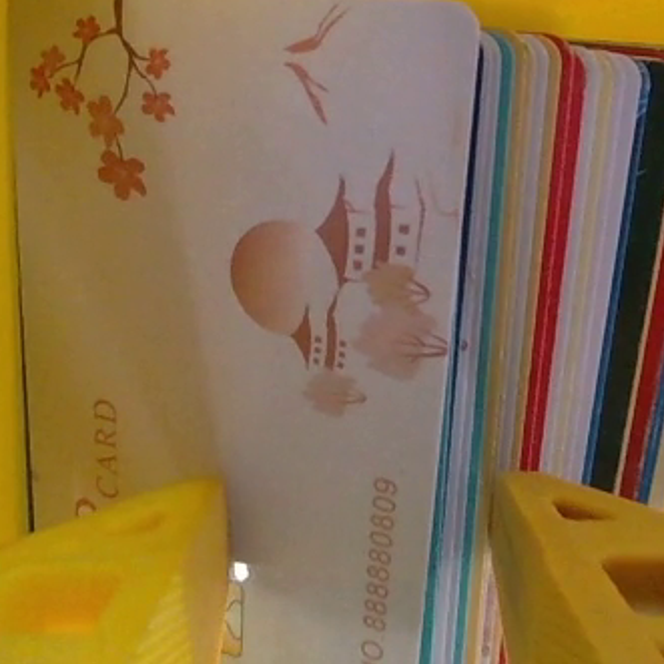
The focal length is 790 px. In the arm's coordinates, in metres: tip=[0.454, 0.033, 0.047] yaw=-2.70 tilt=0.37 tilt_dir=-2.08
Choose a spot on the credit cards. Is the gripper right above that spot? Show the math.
Credit cards: at (317, 319)
Where the gripper would land: (358, 518)
Error right in the picture: about -0.006 m
Error up in the picture: about 0.027 m
Picture right, in the arm's axes = (cos(yaw), sin(yaw)) = (cos(-2.70), sin(-2.70)) = (-0.904, -0.427)
Picture up, in the arm's axes = (-sin(yaw), cos(yaw)) = (0.427, -0.904)
Move = error right * picture right + error up * picture up = -0.006 * (-0.904, -0.427) + 0.027 * (0.427, -0.904) = (0.017, -0.022) m
New position = tip + move = (0.454, 0.033) + (0.017, -0.022) = (0.471, 0.011) m
Length of the move = sqrt(0.017^2 + (-0.022)^2) = 0.028 m
Lined up (within 0.02 m)? 0.028 >= 0.02, so no
